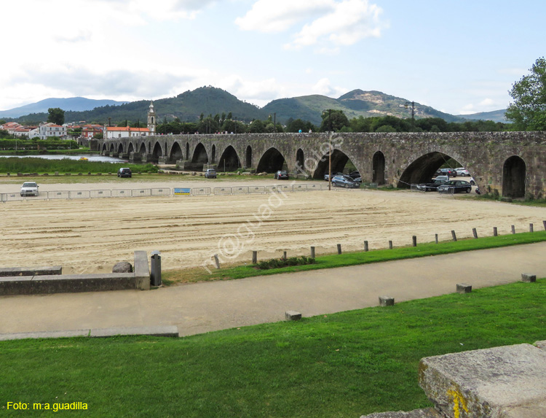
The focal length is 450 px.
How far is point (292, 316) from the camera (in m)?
9.45
